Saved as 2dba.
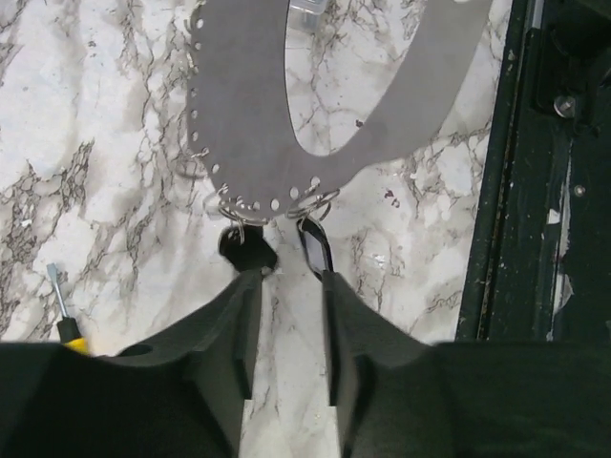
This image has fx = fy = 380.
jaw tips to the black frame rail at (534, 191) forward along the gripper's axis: 208mm
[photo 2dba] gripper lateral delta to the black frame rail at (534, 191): right 249mm
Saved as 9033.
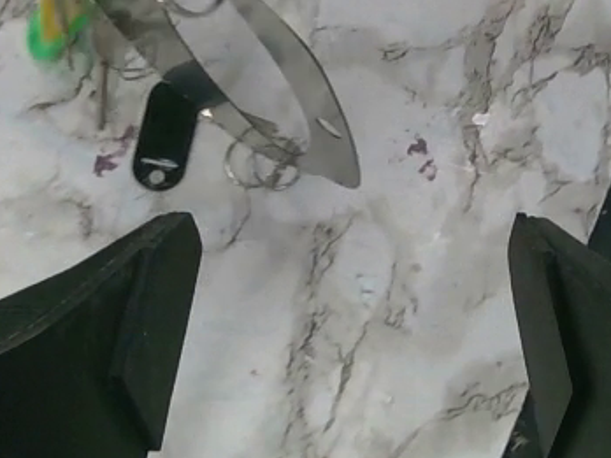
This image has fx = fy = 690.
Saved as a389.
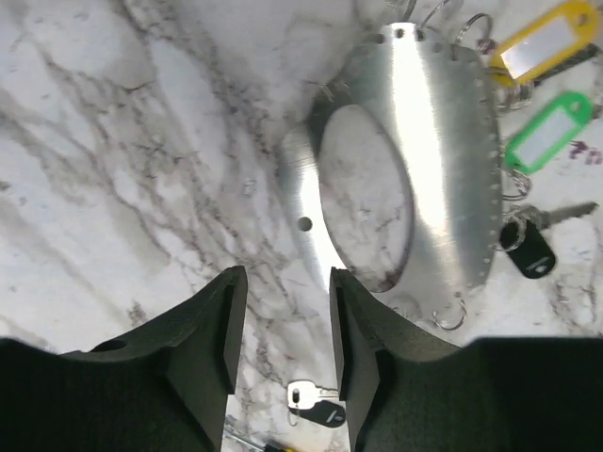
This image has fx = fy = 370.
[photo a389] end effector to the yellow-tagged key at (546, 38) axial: 104mm
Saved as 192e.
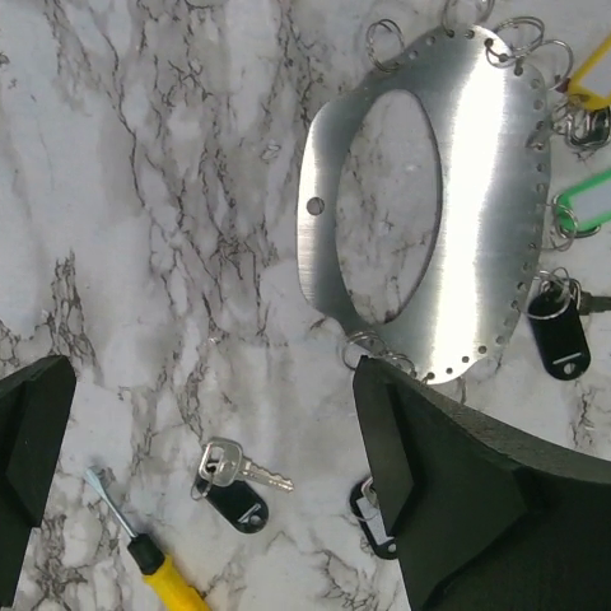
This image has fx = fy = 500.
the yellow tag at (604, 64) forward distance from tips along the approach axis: 156mm
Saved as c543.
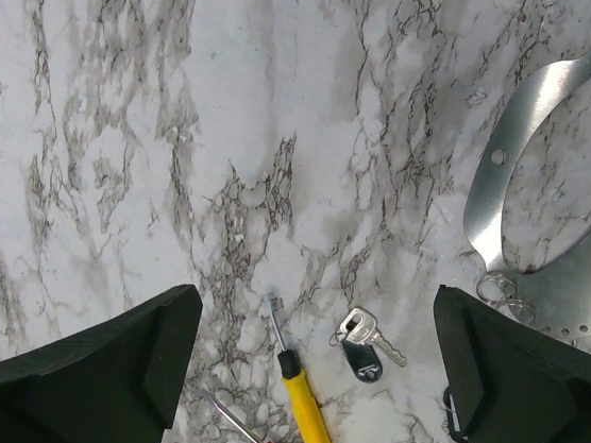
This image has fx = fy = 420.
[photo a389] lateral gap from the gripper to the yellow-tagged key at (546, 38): right 125mm
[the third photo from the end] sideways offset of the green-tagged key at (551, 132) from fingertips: right 140mm
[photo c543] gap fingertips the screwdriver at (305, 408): 207mm
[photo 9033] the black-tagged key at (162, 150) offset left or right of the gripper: left 87mm
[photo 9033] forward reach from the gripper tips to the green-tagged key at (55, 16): 148mm
